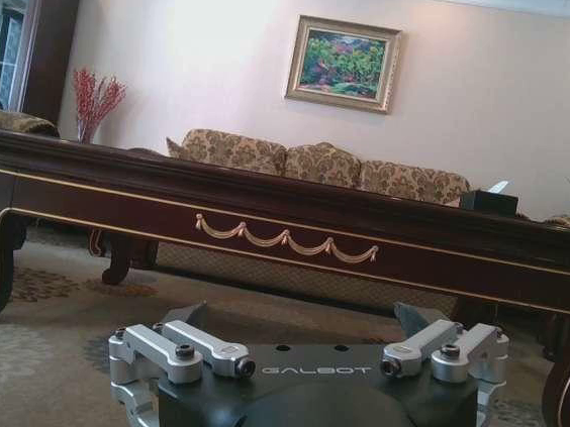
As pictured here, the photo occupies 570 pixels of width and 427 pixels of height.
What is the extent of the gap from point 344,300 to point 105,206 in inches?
56.01

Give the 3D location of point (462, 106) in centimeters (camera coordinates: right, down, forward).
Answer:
(134.6, -81.4, 301.3)

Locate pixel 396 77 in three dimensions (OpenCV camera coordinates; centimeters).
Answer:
(85.6, -104.7, 305.1)

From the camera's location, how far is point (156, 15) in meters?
3.186

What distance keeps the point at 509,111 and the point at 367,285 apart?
1.953 m

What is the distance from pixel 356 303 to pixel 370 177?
996 millimetres

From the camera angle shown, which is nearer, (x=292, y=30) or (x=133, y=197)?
(x=133, y=197)

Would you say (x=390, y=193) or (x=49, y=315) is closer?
(x=49, y=315)

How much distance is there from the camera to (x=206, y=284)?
6.908 feet

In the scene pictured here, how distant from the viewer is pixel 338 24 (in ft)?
10.087

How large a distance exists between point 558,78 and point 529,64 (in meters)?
0.239

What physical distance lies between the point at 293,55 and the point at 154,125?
1.235 meters

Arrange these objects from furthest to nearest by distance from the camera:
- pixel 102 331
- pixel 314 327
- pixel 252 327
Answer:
pixel 314 327 → pixel 252 327 → pixel 102 331

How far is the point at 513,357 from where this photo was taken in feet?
5.484

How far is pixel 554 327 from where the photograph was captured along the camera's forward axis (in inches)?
69.11

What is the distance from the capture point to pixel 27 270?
5.478ft

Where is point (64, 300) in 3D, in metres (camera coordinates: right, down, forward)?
(-0.767, 0.303, 1.360)

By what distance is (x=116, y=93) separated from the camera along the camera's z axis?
312.9 centimetres

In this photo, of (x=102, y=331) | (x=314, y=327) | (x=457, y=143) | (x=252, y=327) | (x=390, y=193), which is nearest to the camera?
(x=102, y=331)

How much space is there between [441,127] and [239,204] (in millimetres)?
2497

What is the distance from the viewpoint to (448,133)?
301.4 cm

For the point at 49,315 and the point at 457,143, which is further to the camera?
the point at 457,143

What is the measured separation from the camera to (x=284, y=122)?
309.9 centimetres
